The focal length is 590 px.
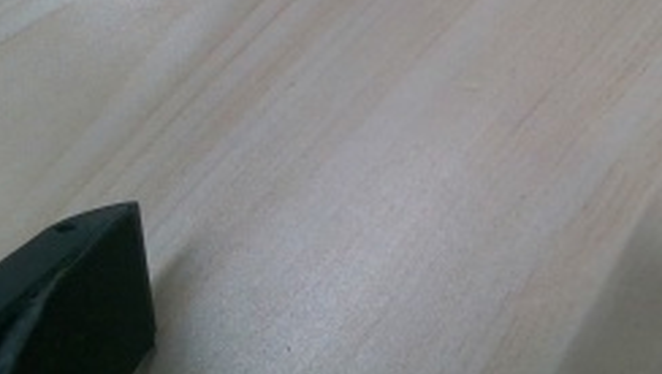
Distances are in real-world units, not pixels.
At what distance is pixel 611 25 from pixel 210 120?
0.109 m

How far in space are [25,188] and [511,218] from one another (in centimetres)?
11.4

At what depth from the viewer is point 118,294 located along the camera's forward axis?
0.089 meters

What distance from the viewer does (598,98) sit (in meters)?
0.143

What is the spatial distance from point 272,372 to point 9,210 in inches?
2.87

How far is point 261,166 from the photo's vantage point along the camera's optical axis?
0.465 ft

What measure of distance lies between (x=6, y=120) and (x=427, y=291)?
0.112m

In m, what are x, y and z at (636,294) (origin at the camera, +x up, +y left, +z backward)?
(-0.023, -0.066, -0.122)

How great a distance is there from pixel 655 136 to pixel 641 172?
0.011 metres

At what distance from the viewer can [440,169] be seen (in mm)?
138

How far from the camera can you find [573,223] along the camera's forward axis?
5.11 inches

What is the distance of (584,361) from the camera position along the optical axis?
117 millimetres

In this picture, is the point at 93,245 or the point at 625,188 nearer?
the point at 93,245

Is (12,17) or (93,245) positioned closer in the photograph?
(93,245)

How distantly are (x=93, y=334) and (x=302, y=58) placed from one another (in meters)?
0.093

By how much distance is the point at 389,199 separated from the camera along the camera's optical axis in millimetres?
136

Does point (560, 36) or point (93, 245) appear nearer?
point (93, 245)

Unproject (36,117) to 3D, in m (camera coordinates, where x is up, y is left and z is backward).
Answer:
(0.017, 0.073, -0.152)

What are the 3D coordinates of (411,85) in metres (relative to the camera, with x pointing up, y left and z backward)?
(0.026, -0.021, -0.149)

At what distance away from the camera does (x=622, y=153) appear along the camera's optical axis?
0.136 meters

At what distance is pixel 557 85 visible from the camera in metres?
0.146
